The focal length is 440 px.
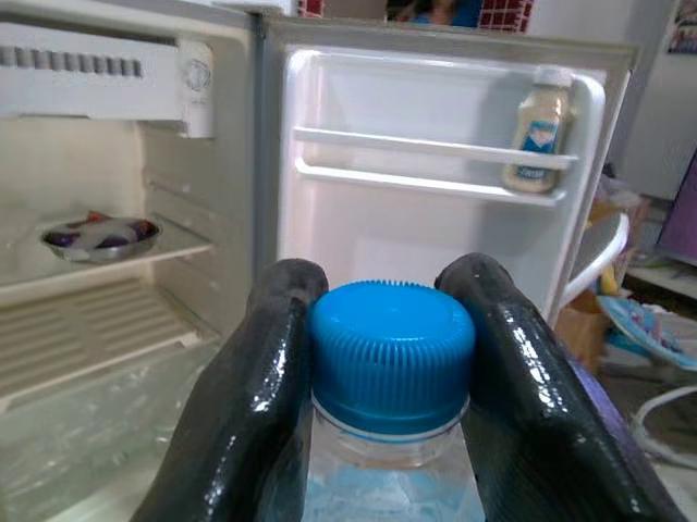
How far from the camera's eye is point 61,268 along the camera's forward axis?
61.2 centimetres

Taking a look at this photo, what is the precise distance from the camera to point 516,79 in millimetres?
532

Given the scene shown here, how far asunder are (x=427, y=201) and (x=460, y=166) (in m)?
0.085

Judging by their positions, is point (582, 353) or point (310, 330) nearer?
point (310, 330)

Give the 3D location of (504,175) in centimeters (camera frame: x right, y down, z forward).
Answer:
(18.5, -9.5, 52.6)

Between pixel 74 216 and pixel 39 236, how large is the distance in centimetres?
17.2

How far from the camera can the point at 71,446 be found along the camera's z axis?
680 mm

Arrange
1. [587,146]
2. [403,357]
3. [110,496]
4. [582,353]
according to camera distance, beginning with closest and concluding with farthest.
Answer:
[403,357] < [587,146] < [110,496] < [582,353]

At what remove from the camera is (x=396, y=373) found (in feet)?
0.218

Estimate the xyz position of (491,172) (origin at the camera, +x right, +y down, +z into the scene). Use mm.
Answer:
(170, -100, 529)

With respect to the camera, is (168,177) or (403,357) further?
(168,177)

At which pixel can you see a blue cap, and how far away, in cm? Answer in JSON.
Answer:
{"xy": [392, 352], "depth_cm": 6.7}

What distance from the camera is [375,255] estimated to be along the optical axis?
0.641 meters

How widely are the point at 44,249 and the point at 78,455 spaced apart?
0.334 meters

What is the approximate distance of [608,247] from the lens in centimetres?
69.6

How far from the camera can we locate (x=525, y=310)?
7.3 centimetres

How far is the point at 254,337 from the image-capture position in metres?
0.066

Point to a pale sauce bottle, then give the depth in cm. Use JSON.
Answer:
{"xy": [539, 129], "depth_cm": 50.6}

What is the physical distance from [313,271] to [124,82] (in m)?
0.600
